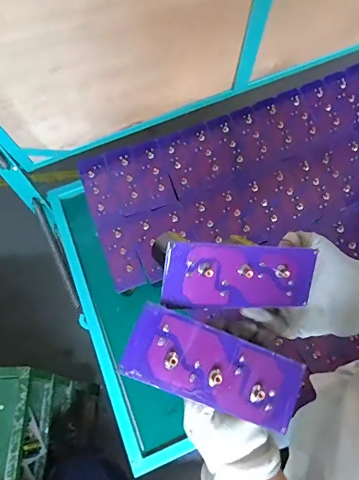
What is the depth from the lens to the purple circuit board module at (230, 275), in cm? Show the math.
Edge pixels: (163, 272), (312, 279)
True size parallel to the image plane ≈ 12.2 cm
Size in the image = √((312 − 163)² + (279 − 272)²) = 149 px
Focal length ≈ 400 px
Distance from the camera = focal length × true size ÷ size in the image = 400 × 12.2 ÷ 149 = 32.8 cm
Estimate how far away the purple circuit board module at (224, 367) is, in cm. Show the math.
Edge pixels: (129, 336), (297, 402)
True size parallel to the image plane ≈ 13.4 cm
Size in the image = √((297 − 129)² + (402 − 336)²) = 180 px
Distance from the camera = focal length × true size ÷ size in the image = 400 × 13.4 ÷ 180 = 29.8 cm
